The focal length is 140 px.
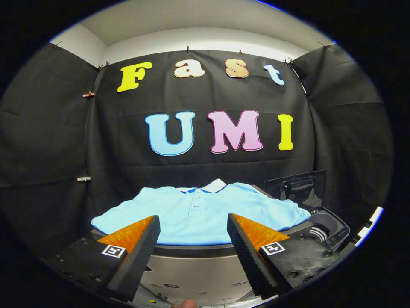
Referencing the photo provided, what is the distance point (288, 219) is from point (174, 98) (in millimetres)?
936

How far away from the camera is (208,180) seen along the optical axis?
0.895 meters

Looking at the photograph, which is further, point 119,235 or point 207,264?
point 207,264

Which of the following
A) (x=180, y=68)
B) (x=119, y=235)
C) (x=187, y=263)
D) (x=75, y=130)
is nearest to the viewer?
(x=119, y=235)

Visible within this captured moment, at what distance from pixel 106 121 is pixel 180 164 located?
639 millimetres

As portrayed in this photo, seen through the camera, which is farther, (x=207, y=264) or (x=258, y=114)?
(x=258, y=114)

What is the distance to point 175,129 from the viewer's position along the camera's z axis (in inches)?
33.92

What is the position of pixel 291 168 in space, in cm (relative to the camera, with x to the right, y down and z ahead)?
(67.2, 12.1, 93.1)

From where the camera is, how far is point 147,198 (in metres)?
0.334

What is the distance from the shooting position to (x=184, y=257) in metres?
0.164

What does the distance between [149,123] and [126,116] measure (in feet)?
0.596

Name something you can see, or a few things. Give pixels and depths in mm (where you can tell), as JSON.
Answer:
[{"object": "light blue polo shirt", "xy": [198, 214], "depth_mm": 262}, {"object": "washing machine", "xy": [329, 229]}]

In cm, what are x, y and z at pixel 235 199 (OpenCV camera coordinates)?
(7.4, 12.2, 31.1)

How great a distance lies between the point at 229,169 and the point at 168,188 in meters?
0.566

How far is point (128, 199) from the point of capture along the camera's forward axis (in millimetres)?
834

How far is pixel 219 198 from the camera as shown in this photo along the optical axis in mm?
327

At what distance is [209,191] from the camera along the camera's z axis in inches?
14.76

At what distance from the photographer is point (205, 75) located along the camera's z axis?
873 millimetres
